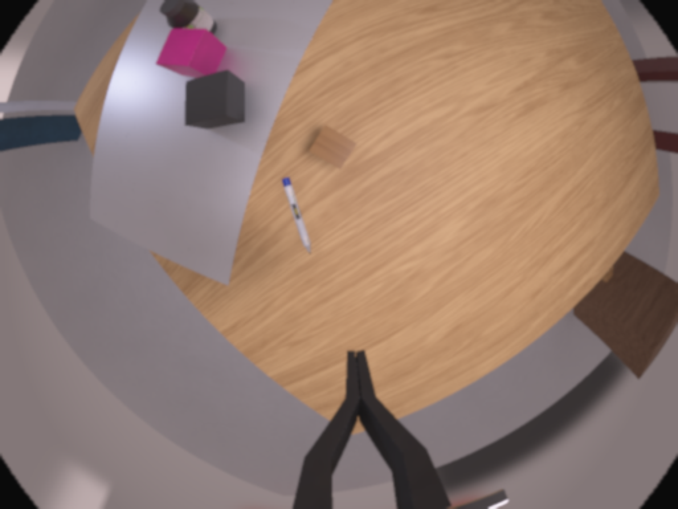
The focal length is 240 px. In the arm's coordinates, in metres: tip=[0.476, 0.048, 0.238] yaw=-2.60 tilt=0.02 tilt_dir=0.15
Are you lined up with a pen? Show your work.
Pen: pixel (297, 214)
Spot straight below the gripper: (345, 236)
Gap right in the image ≈ -0.065 m
Gap up in the image ≈ 0.034 m
Image right, in the arm's axes = (cos(yaw), sin(yaw)) = (cos(-2.60), sin(-2.60)) = (-0.857, -0.516)
Image up, in the arm's axes = (-sin(yaw), cos(yaw)) = (0.516, -0.857)
Move = gap right · image right + gap up · image up = -0.065 · (-0.857, -0.516) + 0.034 · (0.516, -0.857) = (0.073, 0.004) m
Goal = tip + move = (0.476, 0.048) + (0.073, 0.004) = (0.549, 0.052) m
Distance to move = √(0.073² + 0.004²) = 0.073 m
Lined up (within 0.02 m)? 0.073 ≥ 0.02, so no
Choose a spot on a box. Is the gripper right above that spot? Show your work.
Box: pixel (191, 52)
Spot straight below the gripper: (345, 236)
Gap right in the image ≈ -0.183 m
Gap up in the image ≈ 0.256 m
Image right, in the arm's axes = (cos(yaw), sin(yaw)) = (cos(-2.60), sin(-2.60)) = (-0.857, -0.516)
Image up, in the arm's axes = (-sin(yaw), cos(yaw)) = (0.516, -0.857)
Move = gap right · image right + gap up · image up = -0.183 · (-0.857, -0.516) + 0.256 · (0.516, -0.857) = (0.289, -0.125) m
Goal = tip + move = (0.476, 0.048) + (0.289, -0.125) = (0.765, -0.077) m
Distance to move = √(0.289² + (-0.125)²) = 0.315 m
Lined up (within 0.02 m)? 0.315 ≥ 0.02, so no
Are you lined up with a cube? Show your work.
Cube: pixel (215, 101)
Spot straight below the gripper: (345, 236)
Gap right in the image ≈ -0.149 m
Gap up in the image ≈ 0.183 m
Image right, in the arm's axes = (cos(yaw), sin(yaw)) = (cos(-2.60), sin(-2.60)) = (-0.857, -0.516)
Image up, in the arm's axes = (-sin(yaw), cos(yaw)) = (0.516, -0.857)
Move = gap right · image right + gap up · image up = -0.149 · (-0.857, -0.516) + 0.183 · (0.516, -0.857) = (0.222, -0.080) m
Goal = tip + move = (0.476, 0.048) + (0.222, -0.080) = (0.698, -0.032) m
Distance to move = √(0.222² + (-0.080)²) = 0.236 m
Lined up (within 0.02 m)? 0.236 ≥ 0.02, so no
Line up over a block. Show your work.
Block: pixel (333, 147)
Spot straight below the gripper: (345, 236)
Gap right in the image ≈ -0.016 m
Gap up in the image ≈ 0.117 m
Image right, in the arm's axes = (cos(yaw), sin(yaw)) = (cos(-2.60), sin(-2.60)) = (-0.857, -0.516)
Image up, in the arm's axes = (-sin(yaw), cos(yaw)) = (0.516, -0.857)
Move = gap right · image right + gap up · image up = -0.016 · (-0.857, -0.516) + 0.117 · (0.516, -0.857) = (0.074, -0.092) m
Goal = tip + move = (0.476, 0.048) + (0.074, -0.092) = (0.550, -0.044) m
Distance to move = √(0.074² + (-0.092)²) = 0.118 m
Lined up to begin with (within 0.02 m)? 0.118 ≥ 0.02, so no
